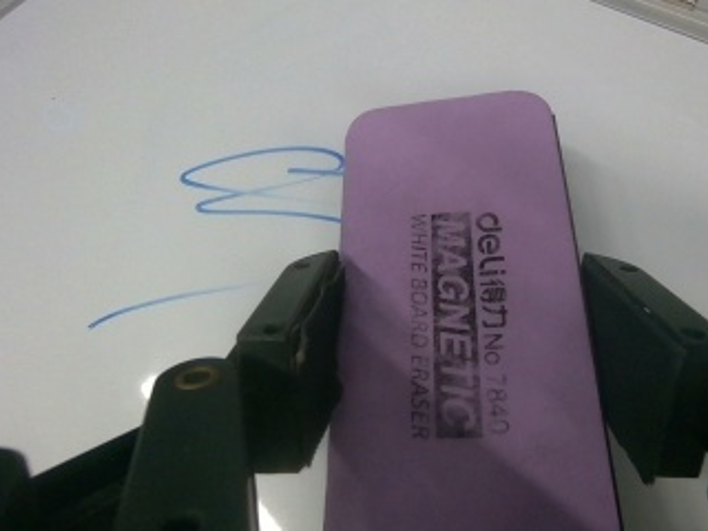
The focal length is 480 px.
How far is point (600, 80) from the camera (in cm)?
14.7
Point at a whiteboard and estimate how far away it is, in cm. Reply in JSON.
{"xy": [109, 94], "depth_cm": 18.4}
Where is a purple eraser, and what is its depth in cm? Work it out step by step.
Pixel: (467, 436)
Opposite edges: (344, 311), (582, 311)
Size in the image = 582 − 344 = 238 px
Actual size ≈ 4.2 cm
Distance from the camera = focal length × actual size / size in the image = 480 × 4.2 / 238 = 8.5 cm
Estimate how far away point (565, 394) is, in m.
0.08
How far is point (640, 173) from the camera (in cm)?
13.3
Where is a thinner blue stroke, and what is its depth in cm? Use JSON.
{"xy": [206, 206], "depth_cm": 15.4}
